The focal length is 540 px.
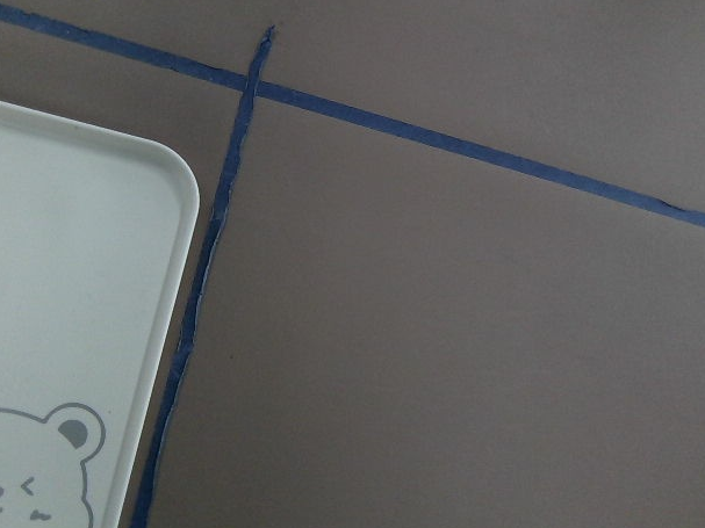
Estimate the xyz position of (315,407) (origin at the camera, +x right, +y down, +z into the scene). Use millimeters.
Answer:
(-23, 89, 332)

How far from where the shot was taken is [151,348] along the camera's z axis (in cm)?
31.3

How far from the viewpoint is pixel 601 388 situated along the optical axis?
36.6 centimetres

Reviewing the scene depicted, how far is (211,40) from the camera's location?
329mm

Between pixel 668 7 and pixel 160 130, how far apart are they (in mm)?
359

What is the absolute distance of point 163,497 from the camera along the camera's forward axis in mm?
315

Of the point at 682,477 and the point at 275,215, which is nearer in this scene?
the point at 275,215

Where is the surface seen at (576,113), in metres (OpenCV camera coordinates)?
(0.152, -0.103, 0.370)

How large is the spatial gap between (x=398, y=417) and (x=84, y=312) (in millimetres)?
199

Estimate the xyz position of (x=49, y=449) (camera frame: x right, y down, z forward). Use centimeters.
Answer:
(-17.2, 10.5, 30.2)

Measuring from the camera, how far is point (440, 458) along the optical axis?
1.132ft

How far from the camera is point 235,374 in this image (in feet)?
1.06

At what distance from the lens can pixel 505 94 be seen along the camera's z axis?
0.36m

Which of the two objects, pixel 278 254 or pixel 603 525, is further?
pixel 603 525

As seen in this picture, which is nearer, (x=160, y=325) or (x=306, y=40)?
(x=160, y=325)

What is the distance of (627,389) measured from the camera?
370 mm

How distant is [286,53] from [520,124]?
0.525 feet

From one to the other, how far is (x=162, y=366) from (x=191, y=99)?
0.16 meters

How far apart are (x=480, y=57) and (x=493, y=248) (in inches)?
5.00

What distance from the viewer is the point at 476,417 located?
1.149ft

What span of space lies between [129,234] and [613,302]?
316 millimetres
